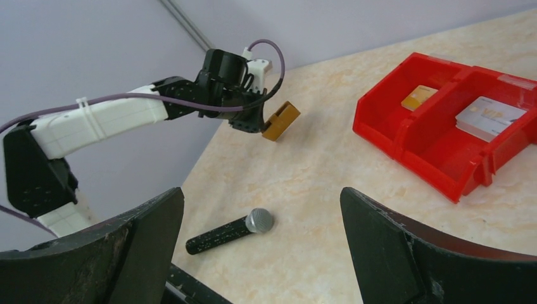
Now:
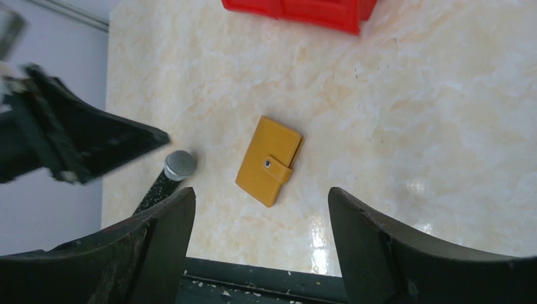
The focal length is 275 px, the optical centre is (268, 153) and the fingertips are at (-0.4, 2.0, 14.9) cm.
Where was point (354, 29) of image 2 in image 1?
[455, 198]
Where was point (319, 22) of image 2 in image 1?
[427, 179]
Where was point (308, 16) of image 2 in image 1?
[419, 170]
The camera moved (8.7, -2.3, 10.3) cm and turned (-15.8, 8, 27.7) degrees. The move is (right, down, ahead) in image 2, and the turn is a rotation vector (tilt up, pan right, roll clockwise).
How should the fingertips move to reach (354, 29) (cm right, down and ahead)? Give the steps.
Match in image 1: (455, 198)
Lens distortion: small
Without the rotation = (455, 198) rotated by (15.8, -8, -27.7) degrees = (392, 45)
Shift in x = 392 - 354 = 38 px
Pixels from centre = 392 - 268 = 124 px
Depth = (focal length * move right - pixels from centre * move ahead) / shift = (275 * 8.7 - 124 * 10.3) / 38 = (2392.5 - 1277.2) / 38 = 1115.3 / 38 = 29.3 cm
Right of the camera ≈ 9.2 cm
Down from the camera ≈ -13.4 cm
From the fingertips = (right, down, depth) - fingertips = (9.2, -13.4, 29.3) - (-0.4, 2.0, 14.9) = (9.6, -15.4, 14.4) cm
Between the fingers? no
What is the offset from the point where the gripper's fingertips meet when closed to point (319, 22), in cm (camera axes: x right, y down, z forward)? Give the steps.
Match in image 1: (427, 179)
Lens distortion: small
Without the rotation = (427, 179) rotated by (15.8, -8, -27.7) degrees = (363, 39)
Shift in x = 363 - 319 = 44 px
Pixels from centre = 363 - 268 = 95 px
Depth = (focal length * move right - pixels from centre * move ahead) / shift = (275 * 8.7 - 95 * 10.3) / 44 = (2392.5 - 978.5) / 44 = 1414 / 44 = 32.1 cm
Right of the camera ≈ 6.0 cm
Down from the camera ≈ -15.4 cm
From the fingertips = (right, down, depth) - fingertips = (6.0, -15.4, 32.1) - (-0.4, 2.0, 14.9) = (6.4, -17.4, 17.2) cm
Between the fingers? no
